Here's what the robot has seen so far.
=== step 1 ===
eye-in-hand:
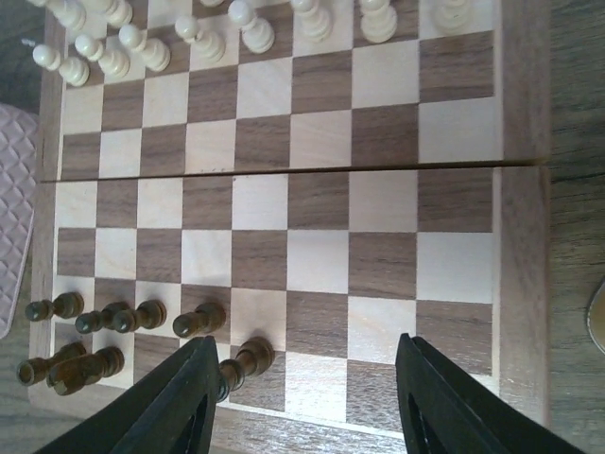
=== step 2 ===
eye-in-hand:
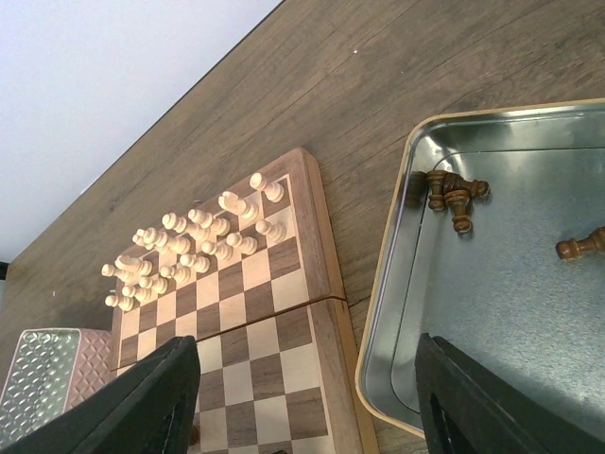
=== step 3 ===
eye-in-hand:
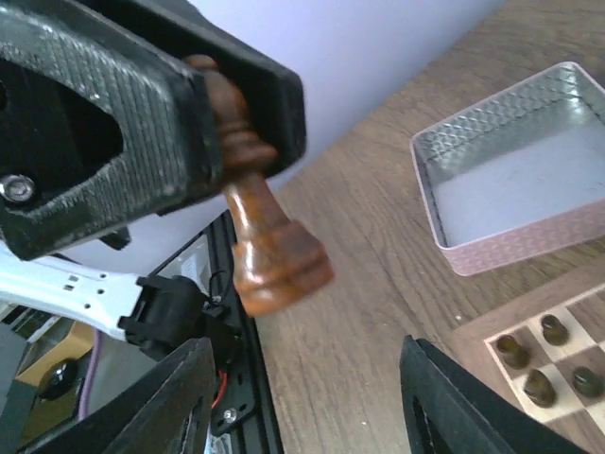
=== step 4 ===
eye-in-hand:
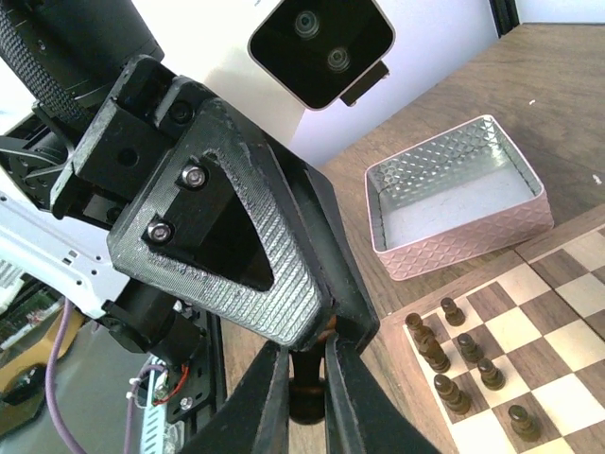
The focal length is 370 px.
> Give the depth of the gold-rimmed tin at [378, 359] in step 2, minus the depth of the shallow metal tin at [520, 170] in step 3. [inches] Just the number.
-6.0
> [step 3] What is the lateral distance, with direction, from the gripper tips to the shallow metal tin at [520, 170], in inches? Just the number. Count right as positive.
+8.8
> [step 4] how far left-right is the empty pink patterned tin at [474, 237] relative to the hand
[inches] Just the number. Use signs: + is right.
+6.6
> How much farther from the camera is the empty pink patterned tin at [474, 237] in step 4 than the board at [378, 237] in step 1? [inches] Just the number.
7.6
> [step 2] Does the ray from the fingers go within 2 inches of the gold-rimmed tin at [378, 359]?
nope
